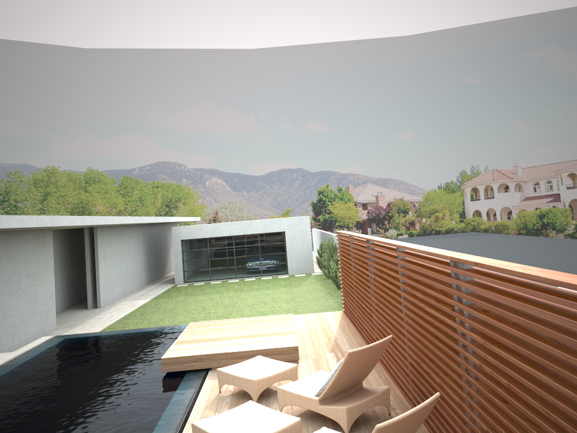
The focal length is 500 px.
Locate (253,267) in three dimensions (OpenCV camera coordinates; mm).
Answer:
(-1744, 2510, 24922)

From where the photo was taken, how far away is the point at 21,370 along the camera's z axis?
841 centimetres

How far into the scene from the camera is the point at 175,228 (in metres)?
24.7

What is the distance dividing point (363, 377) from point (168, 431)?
2.13 metres

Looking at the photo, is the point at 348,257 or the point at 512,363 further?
the point at 348,257

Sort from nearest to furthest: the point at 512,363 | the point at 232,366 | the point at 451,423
the point at 512,363 → the point at 451,423 → the point at 232,366

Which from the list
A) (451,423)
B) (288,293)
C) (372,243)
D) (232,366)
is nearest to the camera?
(451,423)

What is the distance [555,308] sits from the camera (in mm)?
2575

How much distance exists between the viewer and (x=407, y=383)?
18.7ft

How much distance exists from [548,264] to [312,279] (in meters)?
11.7

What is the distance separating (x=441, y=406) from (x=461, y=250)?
108 feet

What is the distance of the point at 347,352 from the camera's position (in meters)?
4.86

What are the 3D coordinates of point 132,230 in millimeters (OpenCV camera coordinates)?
(-7195, 660, 23198)

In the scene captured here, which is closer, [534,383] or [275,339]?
[534,383]

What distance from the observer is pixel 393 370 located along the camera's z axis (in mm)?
6451

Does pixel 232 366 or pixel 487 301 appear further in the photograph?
pixel 232 366

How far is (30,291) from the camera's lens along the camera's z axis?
13.5m

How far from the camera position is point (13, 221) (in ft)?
32.4

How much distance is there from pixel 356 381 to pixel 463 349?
1.89 m

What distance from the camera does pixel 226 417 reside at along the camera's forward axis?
4.97m

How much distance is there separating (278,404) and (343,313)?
199 inches

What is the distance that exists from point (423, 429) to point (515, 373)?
7.73 ft

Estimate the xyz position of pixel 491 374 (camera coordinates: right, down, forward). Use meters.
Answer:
(1.29, 1.01, 3.29)
